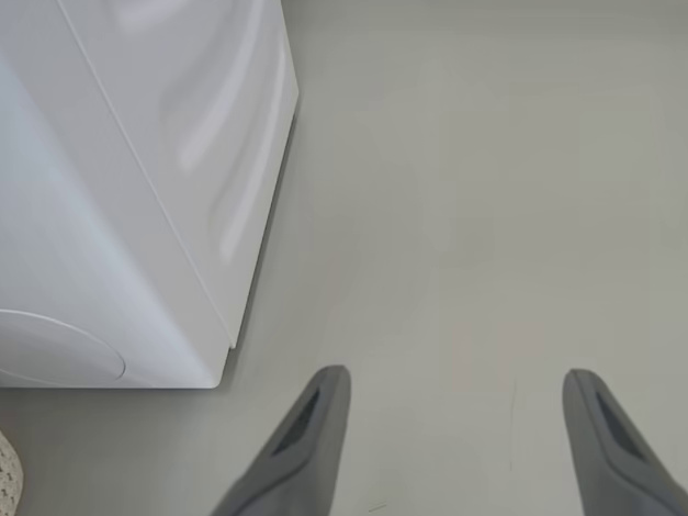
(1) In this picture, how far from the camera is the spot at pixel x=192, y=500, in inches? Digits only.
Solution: 15.1
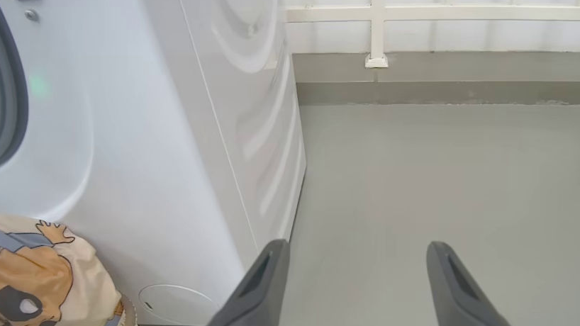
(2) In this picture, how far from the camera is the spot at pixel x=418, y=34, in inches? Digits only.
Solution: 42.4
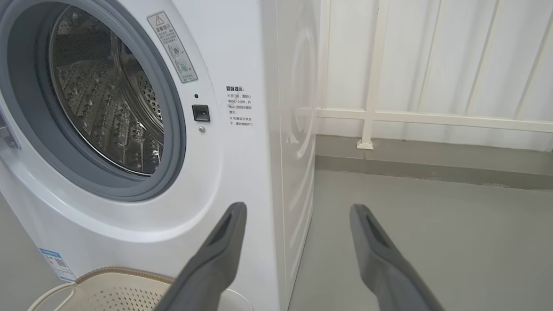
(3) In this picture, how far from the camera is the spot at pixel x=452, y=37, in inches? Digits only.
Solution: 36.1
